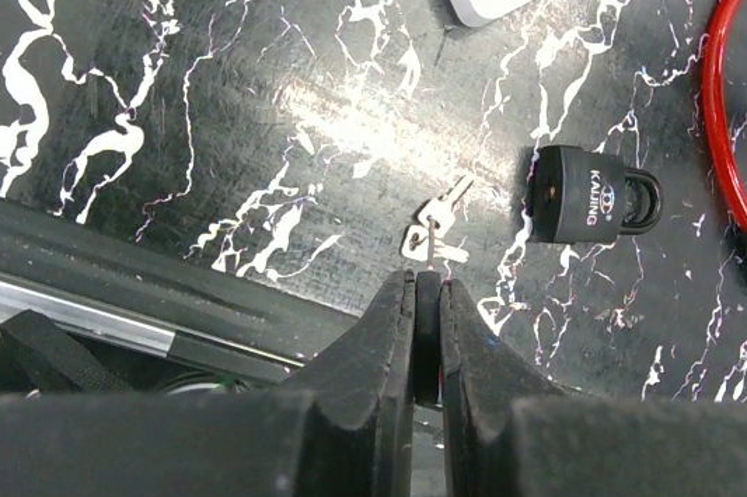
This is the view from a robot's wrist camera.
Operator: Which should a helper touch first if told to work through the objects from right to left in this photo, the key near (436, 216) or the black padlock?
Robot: The black padlock
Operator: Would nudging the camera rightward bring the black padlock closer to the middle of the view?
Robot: Yes
